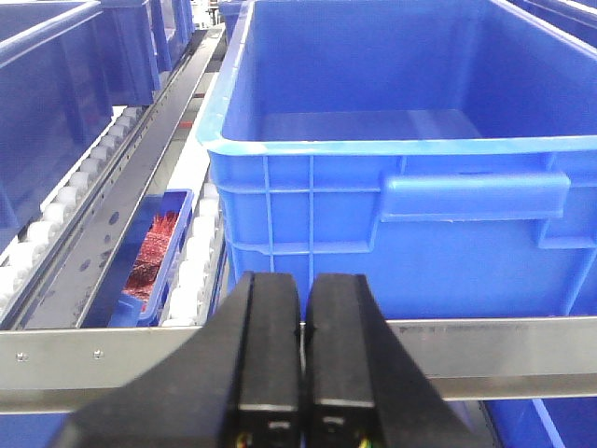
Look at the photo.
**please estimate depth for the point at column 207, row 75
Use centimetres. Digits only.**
79.1

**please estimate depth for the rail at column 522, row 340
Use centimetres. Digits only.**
33.1

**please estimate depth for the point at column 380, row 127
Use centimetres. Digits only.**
63.8

